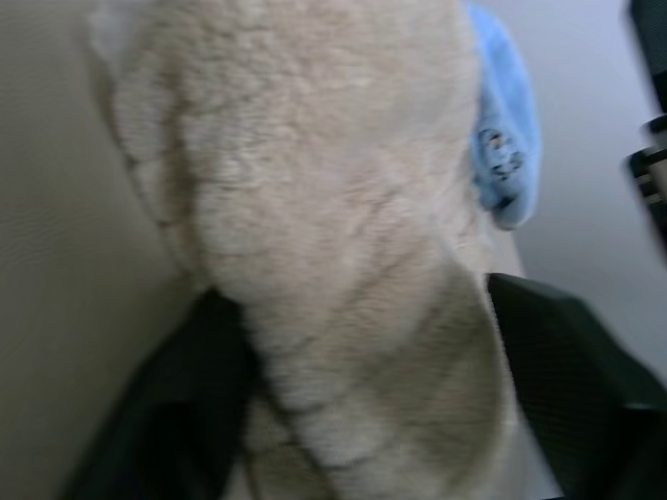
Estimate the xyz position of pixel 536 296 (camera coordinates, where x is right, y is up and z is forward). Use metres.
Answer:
(0.039, -0.008, 0.081)

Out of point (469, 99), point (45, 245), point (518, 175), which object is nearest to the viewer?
point (45, 245)

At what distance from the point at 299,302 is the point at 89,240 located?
3.9 centimetres

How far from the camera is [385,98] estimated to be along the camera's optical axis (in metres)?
0.079

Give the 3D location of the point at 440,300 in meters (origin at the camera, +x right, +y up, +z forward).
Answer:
(0.023, -0.010, 0.091)

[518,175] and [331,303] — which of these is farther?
[518,175]

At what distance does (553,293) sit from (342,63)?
0.060m

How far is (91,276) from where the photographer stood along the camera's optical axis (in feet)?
0.233

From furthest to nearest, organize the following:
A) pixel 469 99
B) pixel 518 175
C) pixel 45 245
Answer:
pixel 518 175 > pixel 469 99 > pixel 45 245

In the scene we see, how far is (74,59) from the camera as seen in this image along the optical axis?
75 millimetres

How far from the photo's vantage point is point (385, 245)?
85mm

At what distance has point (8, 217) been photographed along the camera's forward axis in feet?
0.209

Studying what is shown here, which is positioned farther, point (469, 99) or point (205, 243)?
point (469, 99)

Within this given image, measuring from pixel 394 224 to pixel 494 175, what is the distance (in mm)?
240

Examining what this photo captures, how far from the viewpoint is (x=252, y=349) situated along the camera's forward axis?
0.250 ft

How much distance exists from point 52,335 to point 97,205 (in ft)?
0.077

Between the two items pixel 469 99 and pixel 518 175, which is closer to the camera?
pixel 469 99

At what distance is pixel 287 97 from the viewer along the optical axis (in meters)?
0.067

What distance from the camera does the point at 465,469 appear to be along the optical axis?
0.276ft

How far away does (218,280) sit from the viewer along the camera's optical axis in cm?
7.3

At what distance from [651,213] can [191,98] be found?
6.34 inches

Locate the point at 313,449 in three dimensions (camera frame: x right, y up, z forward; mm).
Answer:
(-5, -38, 79)

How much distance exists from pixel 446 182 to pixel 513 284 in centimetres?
3.4
